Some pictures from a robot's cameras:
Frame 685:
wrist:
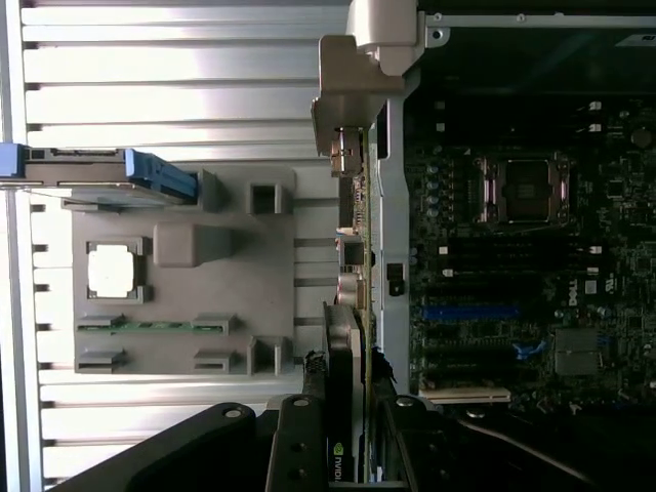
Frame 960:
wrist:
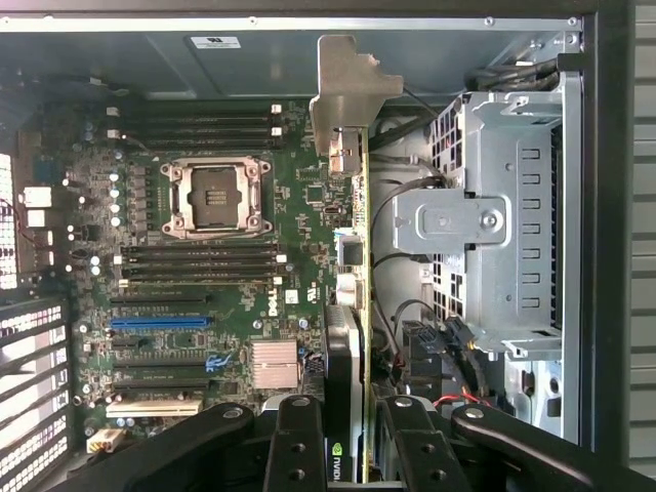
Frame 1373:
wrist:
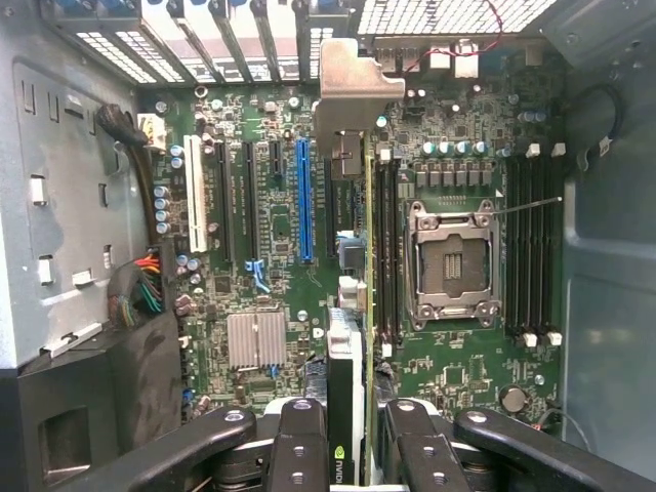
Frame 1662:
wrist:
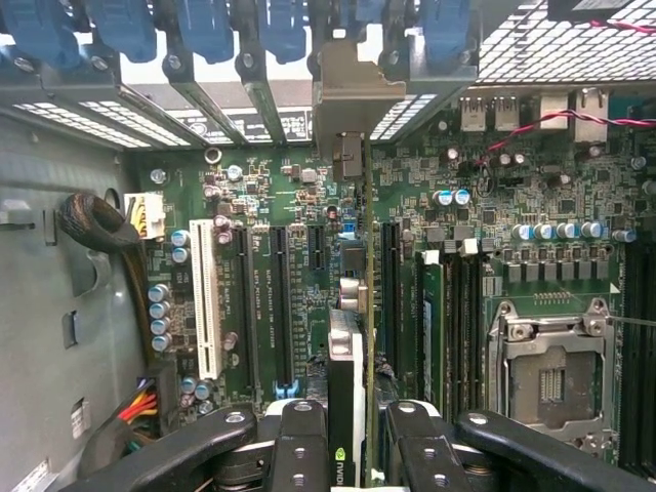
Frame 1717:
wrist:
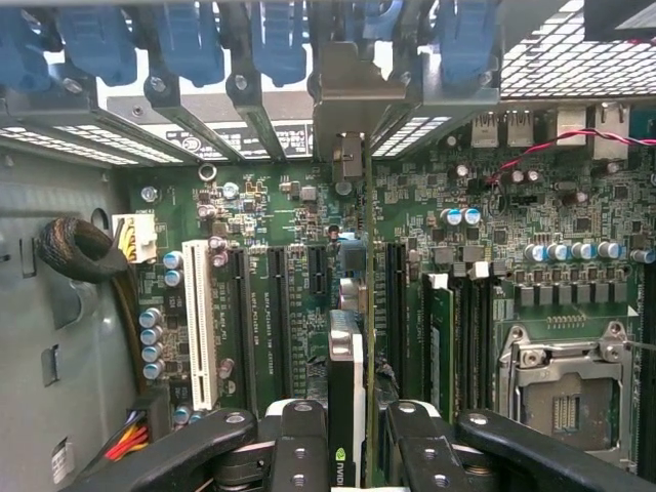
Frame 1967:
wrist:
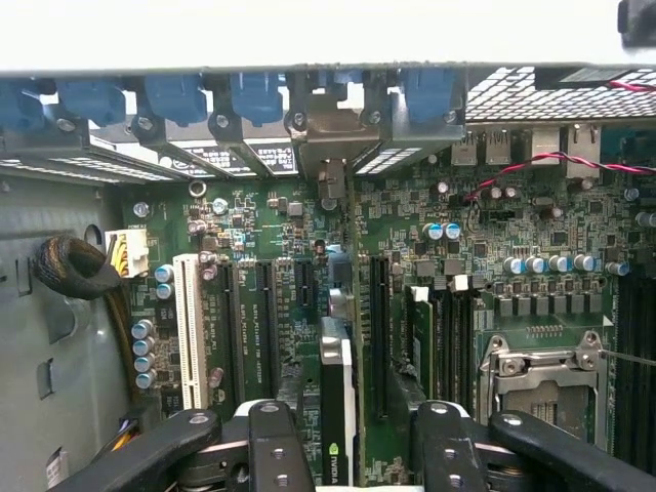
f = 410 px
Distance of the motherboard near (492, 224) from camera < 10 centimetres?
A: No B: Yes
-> A
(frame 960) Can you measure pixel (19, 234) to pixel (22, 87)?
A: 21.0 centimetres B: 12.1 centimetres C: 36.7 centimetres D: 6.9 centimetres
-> B
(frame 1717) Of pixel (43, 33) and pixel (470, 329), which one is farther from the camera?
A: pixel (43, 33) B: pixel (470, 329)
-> B
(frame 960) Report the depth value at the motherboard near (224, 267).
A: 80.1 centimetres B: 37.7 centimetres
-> B
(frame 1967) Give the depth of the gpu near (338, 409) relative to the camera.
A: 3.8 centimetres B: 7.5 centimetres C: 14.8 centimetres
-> C
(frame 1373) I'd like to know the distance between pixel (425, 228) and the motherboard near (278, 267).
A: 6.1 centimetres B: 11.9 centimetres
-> B
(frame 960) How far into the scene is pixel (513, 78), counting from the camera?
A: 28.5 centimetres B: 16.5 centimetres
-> A
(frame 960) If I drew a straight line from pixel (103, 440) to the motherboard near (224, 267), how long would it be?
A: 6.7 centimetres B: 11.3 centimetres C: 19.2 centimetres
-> C
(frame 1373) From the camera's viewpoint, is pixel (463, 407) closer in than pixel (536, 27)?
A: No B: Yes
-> A
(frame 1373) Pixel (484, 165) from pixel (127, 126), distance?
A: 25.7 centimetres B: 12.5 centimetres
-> A
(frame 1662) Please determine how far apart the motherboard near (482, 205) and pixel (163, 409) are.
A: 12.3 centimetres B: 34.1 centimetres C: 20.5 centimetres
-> C
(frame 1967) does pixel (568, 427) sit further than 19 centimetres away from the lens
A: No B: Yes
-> B
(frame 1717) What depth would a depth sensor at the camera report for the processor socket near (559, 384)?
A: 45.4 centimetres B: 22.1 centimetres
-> B
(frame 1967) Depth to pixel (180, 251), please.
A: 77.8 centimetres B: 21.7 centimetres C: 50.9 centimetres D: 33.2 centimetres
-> B
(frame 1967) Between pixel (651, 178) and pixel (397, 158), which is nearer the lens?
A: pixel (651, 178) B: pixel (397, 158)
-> B
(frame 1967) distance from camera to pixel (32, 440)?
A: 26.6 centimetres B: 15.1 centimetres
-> B
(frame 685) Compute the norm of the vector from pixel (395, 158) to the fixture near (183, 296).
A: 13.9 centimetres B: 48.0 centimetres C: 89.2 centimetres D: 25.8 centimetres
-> D
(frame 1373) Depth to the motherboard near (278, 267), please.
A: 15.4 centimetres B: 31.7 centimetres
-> B
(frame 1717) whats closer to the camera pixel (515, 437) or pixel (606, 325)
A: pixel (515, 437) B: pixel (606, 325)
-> A
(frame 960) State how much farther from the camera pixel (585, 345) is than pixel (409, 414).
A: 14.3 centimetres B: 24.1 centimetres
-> A
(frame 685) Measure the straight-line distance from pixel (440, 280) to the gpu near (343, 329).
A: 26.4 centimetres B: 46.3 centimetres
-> A
